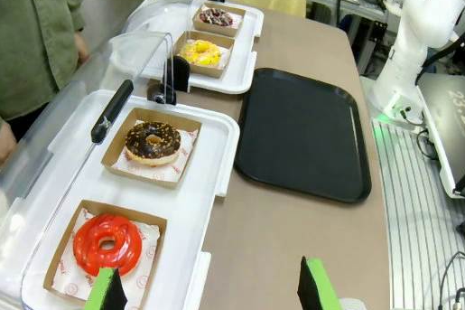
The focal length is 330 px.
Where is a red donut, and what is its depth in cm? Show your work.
Pixel: (102, 228)
Edges: (73, 245), (141, 245)
Apparent size = 141 − 73 = 68 px
Physical size ≈ 9.1 cm
Distance from the camera = focal length × physical size / apparent size = 330 × 9.1 / 68 = 44.2 cm
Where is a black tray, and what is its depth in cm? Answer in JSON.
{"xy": [301, 144], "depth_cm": 60.2}
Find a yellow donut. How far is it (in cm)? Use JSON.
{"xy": [199, 51], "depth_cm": 72.3}
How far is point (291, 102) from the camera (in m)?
0.679
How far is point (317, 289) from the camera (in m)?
0.110
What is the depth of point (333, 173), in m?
0.564
